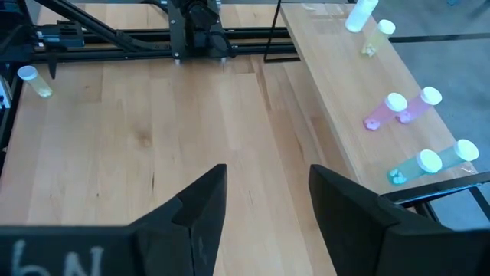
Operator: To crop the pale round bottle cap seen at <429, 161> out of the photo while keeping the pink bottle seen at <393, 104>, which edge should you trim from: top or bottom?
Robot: Bottom.
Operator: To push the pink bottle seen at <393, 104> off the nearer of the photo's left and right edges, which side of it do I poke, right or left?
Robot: Left.
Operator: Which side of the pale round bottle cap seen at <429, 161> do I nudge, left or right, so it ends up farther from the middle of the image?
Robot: Left.
